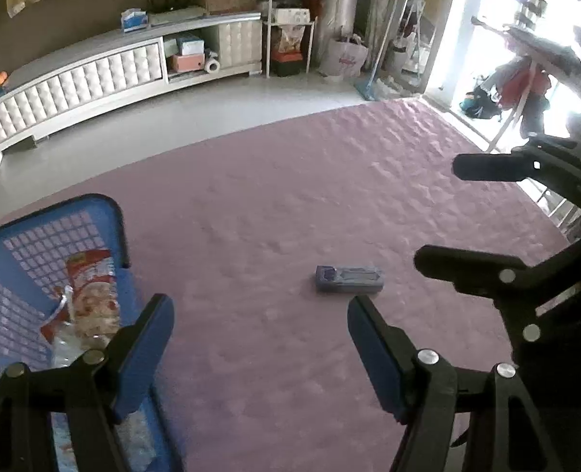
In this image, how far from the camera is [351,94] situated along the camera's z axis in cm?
158.6

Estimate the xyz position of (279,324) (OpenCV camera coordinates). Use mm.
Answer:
(-11, 95, 307)

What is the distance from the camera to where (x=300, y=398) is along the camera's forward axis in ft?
0.857

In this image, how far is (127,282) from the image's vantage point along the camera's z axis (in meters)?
0.185

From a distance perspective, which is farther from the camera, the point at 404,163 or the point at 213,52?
the point at 213,52

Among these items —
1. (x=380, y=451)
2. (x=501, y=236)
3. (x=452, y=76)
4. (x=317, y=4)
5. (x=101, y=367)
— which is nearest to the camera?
(x=101, y=367)

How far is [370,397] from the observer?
26.6 centimetres

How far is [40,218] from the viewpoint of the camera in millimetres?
202

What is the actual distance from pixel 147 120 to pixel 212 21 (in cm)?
63.0

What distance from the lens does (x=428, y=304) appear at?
338mm

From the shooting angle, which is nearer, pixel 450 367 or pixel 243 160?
pixel 450 367

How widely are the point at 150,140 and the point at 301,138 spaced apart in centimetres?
95.7

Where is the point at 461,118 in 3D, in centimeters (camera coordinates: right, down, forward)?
(115.5, -74.4, 159.7)

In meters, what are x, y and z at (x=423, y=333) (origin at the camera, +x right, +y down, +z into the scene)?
(0.160, 0.117, 0.313)

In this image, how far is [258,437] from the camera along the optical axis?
233mm

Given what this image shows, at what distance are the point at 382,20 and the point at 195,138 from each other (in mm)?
1465

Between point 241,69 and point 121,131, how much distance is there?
787mm

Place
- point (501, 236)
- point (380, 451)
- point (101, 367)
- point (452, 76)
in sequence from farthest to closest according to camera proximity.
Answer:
point (452, 76)
point (501, 236)
point (380, 451)
point (101, 367)

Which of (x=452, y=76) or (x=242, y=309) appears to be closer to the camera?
(x=242, y=309)

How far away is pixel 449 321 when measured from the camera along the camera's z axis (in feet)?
1.061

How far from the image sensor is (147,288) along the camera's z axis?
31.0 cm

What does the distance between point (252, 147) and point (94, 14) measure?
4.965ft

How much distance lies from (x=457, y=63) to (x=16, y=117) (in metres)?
2.538
